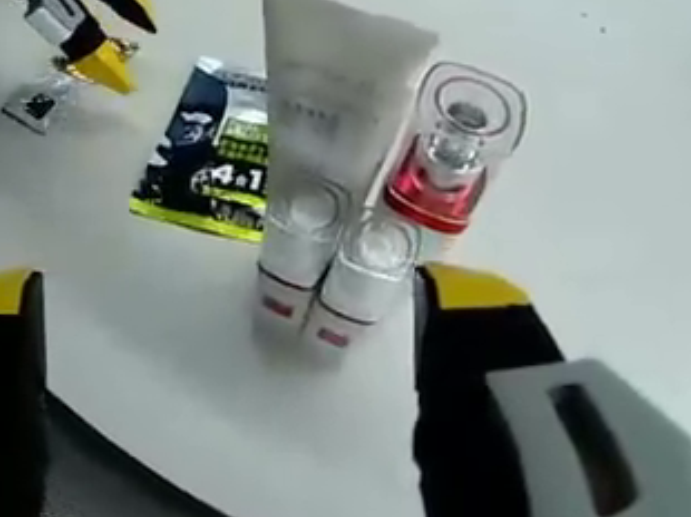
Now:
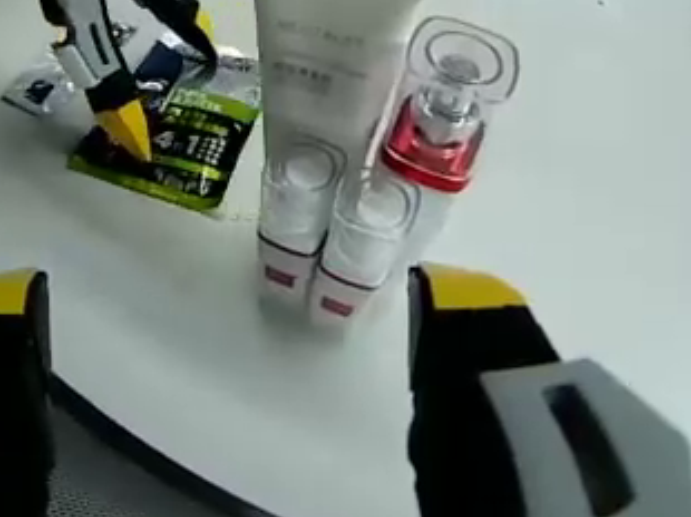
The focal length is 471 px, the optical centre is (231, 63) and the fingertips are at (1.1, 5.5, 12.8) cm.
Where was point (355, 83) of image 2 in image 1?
[362, 125]
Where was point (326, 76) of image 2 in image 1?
[333, 118]
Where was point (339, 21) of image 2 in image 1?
[349, 64]
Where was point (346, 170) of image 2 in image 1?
[349, 210]
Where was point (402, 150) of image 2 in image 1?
[405, 191]
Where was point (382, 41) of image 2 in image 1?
[391, 85]
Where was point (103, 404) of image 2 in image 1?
[96, 422]
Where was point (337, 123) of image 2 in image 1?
[342, 163]
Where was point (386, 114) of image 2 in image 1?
[391, 156]
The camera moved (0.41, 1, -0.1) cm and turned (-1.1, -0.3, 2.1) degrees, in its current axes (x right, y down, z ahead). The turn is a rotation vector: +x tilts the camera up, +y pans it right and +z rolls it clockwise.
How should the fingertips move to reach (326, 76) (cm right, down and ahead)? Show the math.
In image 1: (333, 118)
Lens distortion: small
With the camera's turn undone = (333, 118) rotated by (1.1, 0.3, -2.1) degrees = (337, 105)
Shift in y = 105 − 76 = 29 px
Pixels from centre = 105 − 63 = 42 px
Depth = (focal length × move down − pixels from centre × move ahead) ÷ shift = (471 × 1 − 42 × (-0.1)) ÷ 29 = (471 − (-4.2)) ÷ 29 = 475.2 ÷ 29 = 16.4 cm
Right of the camera = (x − centre x) × depth ÷ focal length = (326 − 231) × 16.4 ÷ 471 = 3.3 cm
Down from the camera = (y − centre y) × depth ÷ focal length = (76 − 63) × 16.4 ÷ 471 = 0.5 cm
Offset = (right, down, depth) − fingertips = (3.3, 0.5, 16.4) − (1.1, 5.5, 12.8) = (2.2, -5.0, 3.6) cm
If I closed now, would that point be between the fingertips? no
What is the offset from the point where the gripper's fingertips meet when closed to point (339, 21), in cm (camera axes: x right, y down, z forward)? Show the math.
In image 1: (349, 64)
Lens distortion: small
With the camera's turn undone = (349, 64) rotated by (1.1, 0.3, -2.1) degrees = (351, 51)
Shift in y = 51 − 21 = 30 px
Pixels from centre = 51 − 63 = -12 px
Depth = (focal length × move down − pixels from centre × move ahead) ÷ shift = (471 × 1 − (-12) × (-0.1)) ÷ 30 = (471 − 1.2) ÷ 30 = 469.8 ÷ 30 = 15.7 cm
Right of the camera = (x − centre x) × depth ÷ focal length = (339 − 231) × 15.7 ÷ 471 = 3.6 cm
Down from the camera = (y − centre y) × depth ÷ focal length = (21 − 63) × 15.7 ÷ 471 = -1.4 cm
Offset = (right, down, depth) − fingertips = (3.6, -1.4, 15.7) − (1.1, 5.5, 12.8) = (2.5, -6.9, 2.9) cm
If I closed now, would that point be between the fingertips? no
